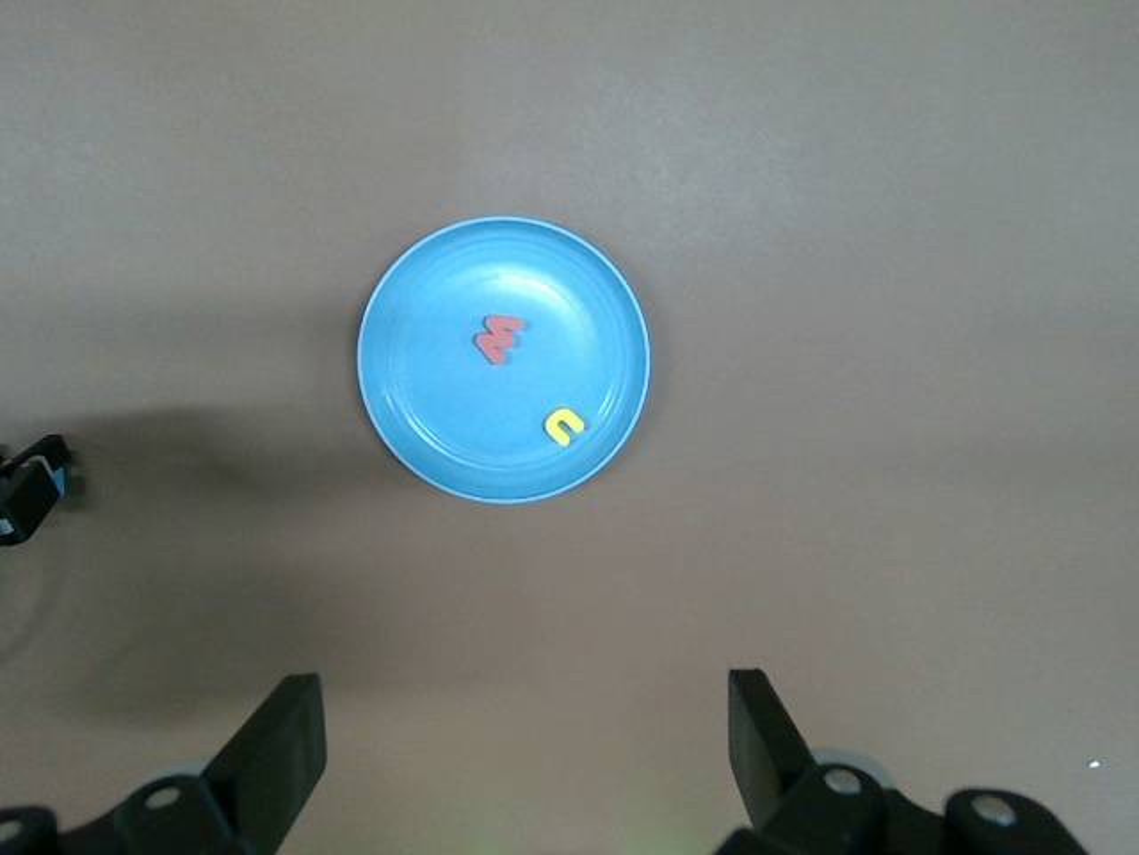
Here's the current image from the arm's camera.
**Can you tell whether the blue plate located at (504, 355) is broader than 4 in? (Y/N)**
Y

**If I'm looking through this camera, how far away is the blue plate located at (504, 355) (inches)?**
about 19.0 in

